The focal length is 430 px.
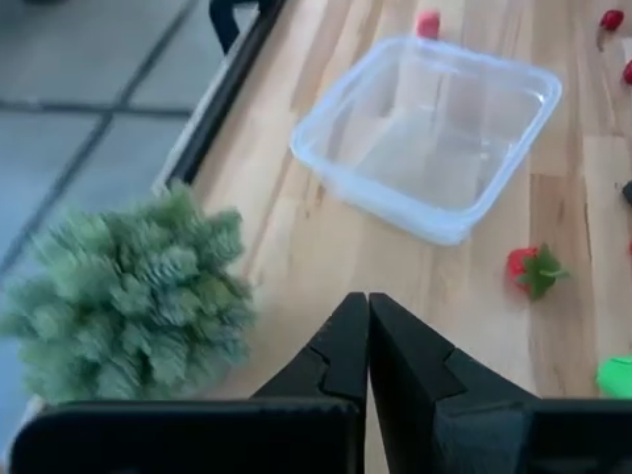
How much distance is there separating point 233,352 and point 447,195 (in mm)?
224

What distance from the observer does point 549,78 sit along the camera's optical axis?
323mm

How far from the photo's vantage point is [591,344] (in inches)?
10.98

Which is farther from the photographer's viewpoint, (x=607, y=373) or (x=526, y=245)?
(x=526, y=245)

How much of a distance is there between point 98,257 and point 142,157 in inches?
69.46

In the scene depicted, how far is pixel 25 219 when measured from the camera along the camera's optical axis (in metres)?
1.793

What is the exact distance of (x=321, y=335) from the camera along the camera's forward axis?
79 mm

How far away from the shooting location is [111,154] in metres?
1.899

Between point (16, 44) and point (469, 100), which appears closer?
point (469, 100)

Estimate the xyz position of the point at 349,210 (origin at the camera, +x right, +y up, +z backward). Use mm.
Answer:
(31, 24, -386)

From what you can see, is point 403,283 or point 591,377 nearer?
point 591,377

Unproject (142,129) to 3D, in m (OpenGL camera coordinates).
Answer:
(-0.778, 0.483, -1.952)

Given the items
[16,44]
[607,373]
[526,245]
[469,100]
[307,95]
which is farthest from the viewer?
[16,44]

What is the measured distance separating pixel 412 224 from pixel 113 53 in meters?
2.544

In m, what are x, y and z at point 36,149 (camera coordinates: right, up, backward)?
(-1.307, 0.409, -2.041)

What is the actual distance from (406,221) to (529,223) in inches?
3.95

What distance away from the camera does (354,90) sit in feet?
1.304

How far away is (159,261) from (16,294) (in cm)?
8.1

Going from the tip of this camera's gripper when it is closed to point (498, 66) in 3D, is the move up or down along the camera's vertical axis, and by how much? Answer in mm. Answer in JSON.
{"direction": "up", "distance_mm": 161}

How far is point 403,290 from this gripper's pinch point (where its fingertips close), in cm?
22.9

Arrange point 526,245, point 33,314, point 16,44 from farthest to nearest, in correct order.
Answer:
point 16,44 > point 526,245 > point 33,314

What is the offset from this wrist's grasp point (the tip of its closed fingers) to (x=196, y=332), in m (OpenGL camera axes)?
(-0.084, -0.035, -0.141)

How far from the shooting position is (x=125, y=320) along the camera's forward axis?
0.237 m

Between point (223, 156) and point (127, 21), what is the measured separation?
2595 millimetres

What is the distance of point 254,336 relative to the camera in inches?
13.24

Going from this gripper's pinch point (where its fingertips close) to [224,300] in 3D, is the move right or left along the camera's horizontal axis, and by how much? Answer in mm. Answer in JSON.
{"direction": "left", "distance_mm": 68}

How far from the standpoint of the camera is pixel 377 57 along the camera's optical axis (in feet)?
1.292
